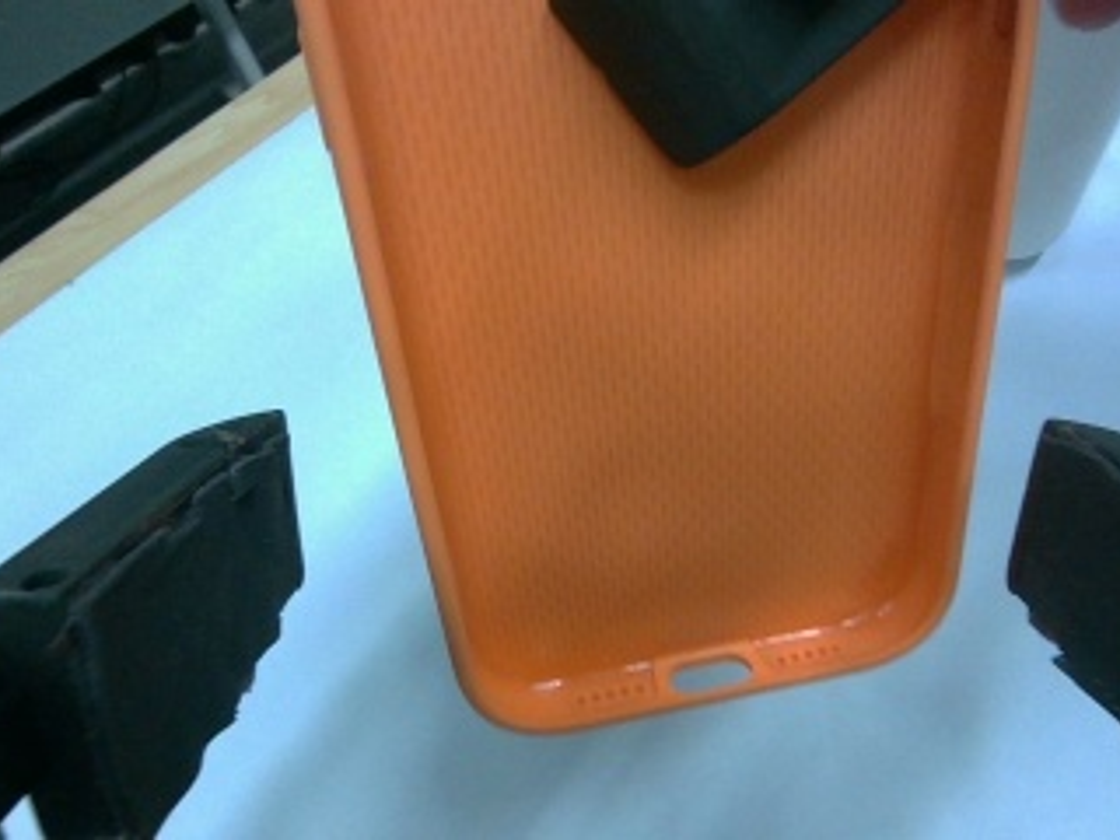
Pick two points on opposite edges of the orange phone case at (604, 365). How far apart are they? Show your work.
Physical span ≈ 6.7 cm
Opposite edges: (383, 365), (985, 365)
Span in pixels = 985 - 383 = 602 px
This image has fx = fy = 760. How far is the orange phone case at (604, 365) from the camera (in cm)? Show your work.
Depth = focal length * physical span / span in pixels = 760 * 6.7 / 602 = 8.5 cm
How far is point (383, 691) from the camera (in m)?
0.206
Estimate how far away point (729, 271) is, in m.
0.082
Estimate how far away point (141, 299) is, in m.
0.332
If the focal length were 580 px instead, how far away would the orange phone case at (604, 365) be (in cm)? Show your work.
Depth = focal length * physical span / span in pixels = 580 * 6.7 / 602 = 6.5 cm
